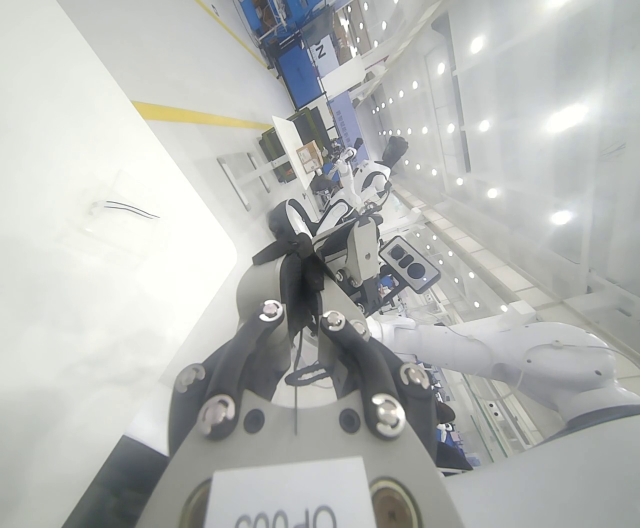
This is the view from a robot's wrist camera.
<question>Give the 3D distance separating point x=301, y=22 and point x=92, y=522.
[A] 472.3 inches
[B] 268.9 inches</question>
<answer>[B] 268.9 inches</answer>
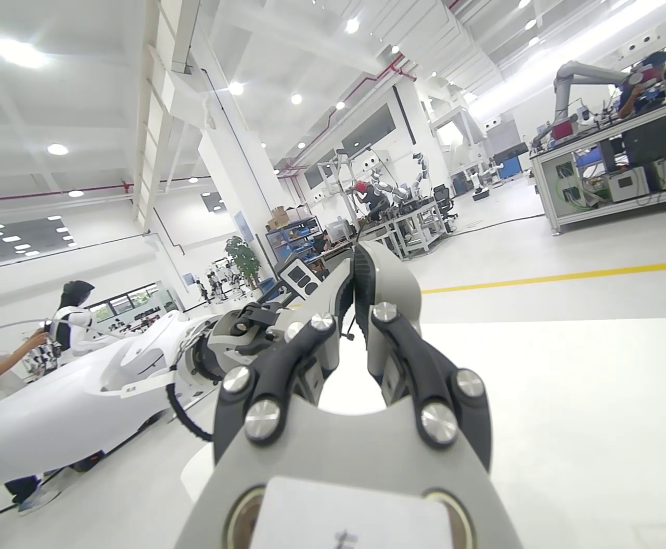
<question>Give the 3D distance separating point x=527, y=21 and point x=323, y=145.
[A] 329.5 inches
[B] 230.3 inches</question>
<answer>[B] 230.3 inches</answer>
